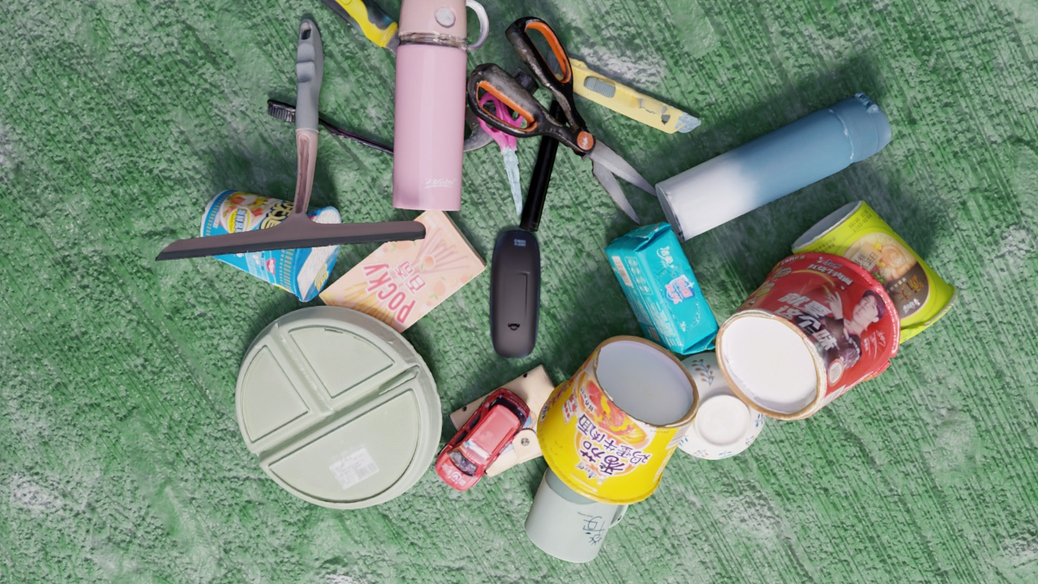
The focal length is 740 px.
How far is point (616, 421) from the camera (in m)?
0.66
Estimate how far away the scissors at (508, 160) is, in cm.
72.9
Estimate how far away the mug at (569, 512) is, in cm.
78.2
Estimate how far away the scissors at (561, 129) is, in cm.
71.4
